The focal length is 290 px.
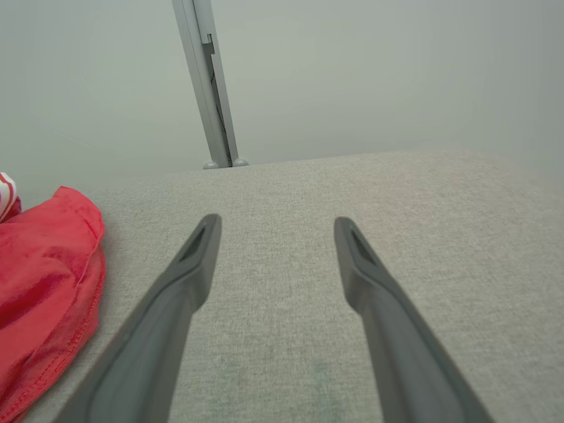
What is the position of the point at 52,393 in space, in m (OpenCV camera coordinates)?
(-0.123, 0.098, 0.149)

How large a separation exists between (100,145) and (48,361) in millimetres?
612

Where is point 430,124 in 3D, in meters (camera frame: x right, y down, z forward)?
(0.320, -0.187, 0.616)

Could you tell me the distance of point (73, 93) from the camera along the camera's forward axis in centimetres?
57.7

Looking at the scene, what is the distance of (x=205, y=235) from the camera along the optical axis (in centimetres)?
9.3

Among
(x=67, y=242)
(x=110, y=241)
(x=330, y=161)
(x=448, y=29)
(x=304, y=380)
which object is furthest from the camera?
(x=448, y=29)

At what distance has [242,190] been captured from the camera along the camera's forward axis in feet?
1.033

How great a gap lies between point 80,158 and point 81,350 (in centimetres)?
63.8

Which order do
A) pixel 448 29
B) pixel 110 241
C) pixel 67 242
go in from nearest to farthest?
pixel 67 242, pixel 110 241, pixel 448 29

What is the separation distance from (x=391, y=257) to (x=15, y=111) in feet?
2.619

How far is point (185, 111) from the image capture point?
1.973ft

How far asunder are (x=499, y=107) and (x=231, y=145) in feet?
1.900

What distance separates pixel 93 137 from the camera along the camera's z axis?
63.0cm

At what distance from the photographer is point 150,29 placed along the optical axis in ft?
1.694

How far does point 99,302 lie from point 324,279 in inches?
6.12

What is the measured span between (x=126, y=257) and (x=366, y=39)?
1.776 ft

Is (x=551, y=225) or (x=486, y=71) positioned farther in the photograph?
(x=486, y=71)

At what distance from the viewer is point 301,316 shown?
17.7cm

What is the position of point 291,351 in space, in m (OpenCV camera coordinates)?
(0.005, 0.078, 0.160)

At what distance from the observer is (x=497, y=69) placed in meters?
0.552

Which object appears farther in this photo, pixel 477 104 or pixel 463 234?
pixel 477 104

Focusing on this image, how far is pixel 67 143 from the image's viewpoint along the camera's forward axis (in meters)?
0.638

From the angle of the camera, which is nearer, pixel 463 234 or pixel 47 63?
pixel 463 234
